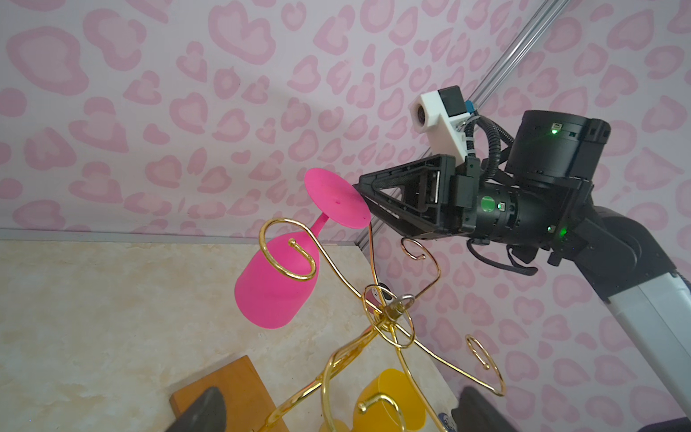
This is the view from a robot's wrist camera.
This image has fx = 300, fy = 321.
closer one (point (x=566, y=88), point (x=294, y=7)): point (x=294, y=7)
point (x=191, y=334) depth: 18 inches
range to point (x=147, y=49): 16 inches
lens-to-point (x=169, y=124) distance: 18 inches
true distance point (x=191, y=334) to point (x=288, y=167): 14 inches
sensor-to-point (x=47, y=112) distance: 15 inches
point (x=288, y=167) camera range: 26 inches
